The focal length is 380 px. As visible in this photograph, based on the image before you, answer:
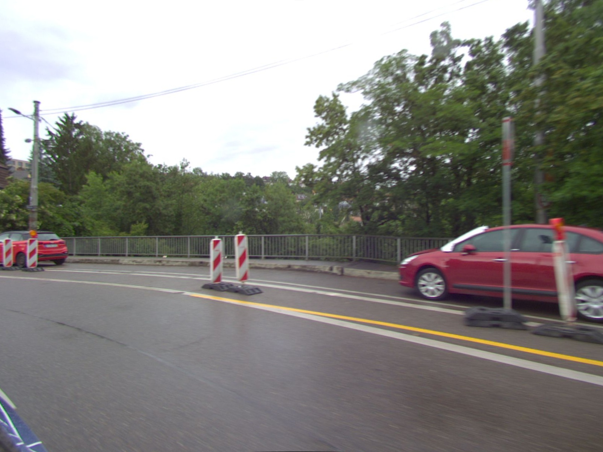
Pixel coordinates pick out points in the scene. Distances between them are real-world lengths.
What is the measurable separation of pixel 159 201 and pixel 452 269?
36851 millimetres

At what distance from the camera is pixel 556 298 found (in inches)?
236

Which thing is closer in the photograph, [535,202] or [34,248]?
[535,202]

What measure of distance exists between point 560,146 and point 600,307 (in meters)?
7.44

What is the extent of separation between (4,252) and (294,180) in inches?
481

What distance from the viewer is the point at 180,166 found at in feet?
148

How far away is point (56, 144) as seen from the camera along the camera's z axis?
5013 centimetres

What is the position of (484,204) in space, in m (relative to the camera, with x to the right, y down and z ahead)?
(5.62, -0.65, 11.55)

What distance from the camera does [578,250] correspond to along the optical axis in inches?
229

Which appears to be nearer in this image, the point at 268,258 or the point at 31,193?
the point at 31,193

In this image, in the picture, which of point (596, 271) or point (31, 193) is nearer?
point (596, 271)

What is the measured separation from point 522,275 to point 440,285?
146cm

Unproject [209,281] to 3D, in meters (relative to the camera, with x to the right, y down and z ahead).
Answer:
(-2.50, 1.47, 10.23)

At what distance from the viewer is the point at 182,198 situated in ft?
146

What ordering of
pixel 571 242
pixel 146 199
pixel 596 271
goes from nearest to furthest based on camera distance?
pixel 571 242 → pixel 596 271 → pixel 146 199

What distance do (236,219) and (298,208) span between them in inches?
438

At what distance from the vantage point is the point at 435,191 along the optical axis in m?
12.3

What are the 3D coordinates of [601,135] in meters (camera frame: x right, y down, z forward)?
(7.58, -2.21, 9.49)

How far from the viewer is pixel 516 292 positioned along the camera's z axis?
6.35 meters

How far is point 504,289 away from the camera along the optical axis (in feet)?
21.2

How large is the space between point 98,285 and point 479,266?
916 centimetres

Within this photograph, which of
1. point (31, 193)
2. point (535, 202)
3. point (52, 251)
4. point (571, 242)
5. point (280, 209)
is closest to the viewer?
point (571, 242)

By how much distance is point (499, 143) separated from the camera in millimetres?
11364
